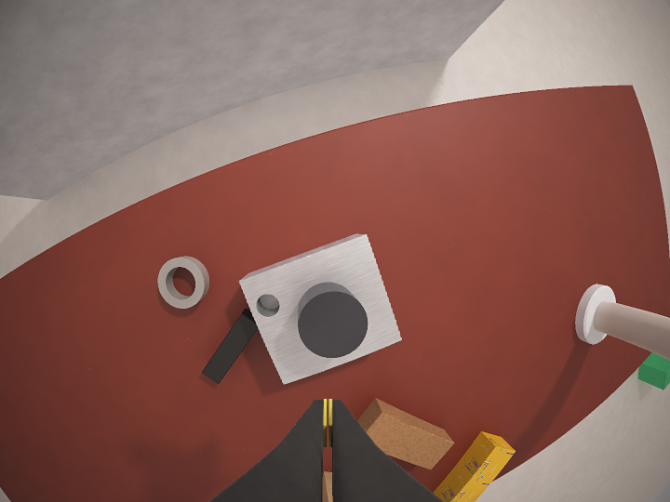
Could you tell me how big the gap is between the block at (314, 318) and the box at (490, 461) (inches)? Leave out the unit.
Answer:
8.8
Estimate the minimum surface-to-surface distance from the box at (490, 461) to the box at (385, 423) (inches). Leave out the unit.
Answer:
2.4
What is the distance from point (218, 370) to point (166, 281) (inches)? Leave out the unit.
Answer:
4.0
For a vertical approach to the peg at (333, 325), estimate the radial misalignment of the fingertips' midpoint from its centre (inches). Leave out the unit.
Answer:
0.6
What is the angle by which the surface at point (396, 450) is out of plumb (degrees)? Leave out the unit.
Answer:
90
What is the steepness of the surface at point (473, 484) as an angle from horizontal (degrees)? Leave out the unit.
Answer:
1
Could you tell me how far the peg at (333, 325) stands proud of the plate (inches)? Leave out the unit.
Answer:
1.6
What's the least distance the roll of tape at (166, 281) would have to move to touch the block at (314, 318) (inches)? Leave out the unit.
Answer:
1.6
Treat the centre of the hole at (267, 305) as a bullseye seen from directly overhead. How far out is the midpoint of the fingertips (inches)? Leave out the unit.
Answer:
1.4
